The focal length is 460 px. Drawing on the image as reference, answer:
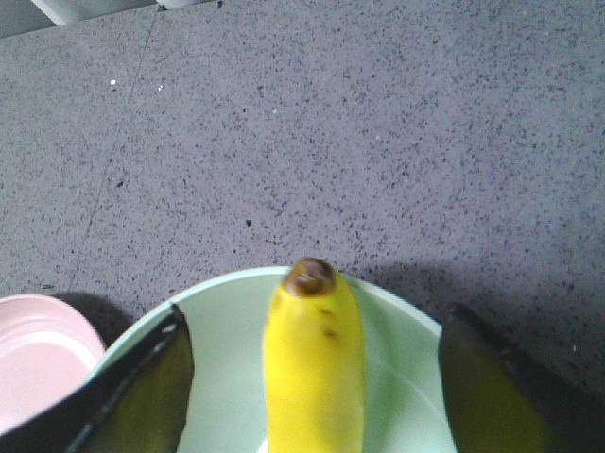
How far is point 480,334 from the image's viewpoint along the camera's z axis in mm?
98

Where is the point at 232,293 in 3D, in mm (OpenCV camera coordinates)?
(-33, 34, 203)

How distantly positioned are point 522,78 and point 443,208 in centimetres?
10.3

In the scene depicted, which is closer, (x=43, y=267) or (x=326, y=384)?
(x=326, y=384)

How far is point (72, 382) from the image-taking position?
31.1 cm

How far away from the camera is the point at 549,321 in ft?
0.786

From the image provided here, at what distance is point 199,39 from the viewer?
43.0cm

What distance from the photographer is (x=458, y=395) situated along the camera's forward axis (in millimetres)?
94

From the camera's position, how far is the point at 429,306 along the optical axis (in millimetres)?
262

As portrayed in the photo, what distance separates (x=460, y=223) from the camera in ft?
0.905

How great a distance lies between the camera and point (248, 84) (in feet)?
1.260

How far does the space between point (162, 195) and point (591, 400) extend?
330mm

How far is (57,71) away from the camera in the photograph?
1.588 ft

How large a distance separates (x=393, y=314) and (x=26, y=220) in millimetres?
355

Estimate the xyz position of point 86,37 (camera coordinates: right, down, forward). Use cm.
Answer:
(-23.2, -19.0, 49.4)

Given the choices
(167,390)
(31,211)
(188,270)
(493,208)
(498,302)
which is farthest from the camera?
(31,211)

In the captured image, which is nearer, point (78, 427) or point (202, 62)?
point (78, 427)

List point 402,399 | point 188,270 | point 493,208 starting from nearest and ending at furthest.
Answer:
point 402,399
point 493,208
point 188,270

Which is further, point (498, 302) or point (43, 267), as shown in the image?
point (43, 267)

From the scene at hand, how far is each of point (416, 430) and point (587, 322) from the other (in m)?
0.104

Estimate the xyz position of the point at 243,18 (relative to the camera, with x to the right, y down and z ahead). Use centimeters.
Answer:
(-5.7, -18.0, 42.2)

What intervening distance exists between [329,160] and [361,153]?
2.3 centimetres

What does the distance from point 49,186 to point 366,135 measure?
0.283 meters
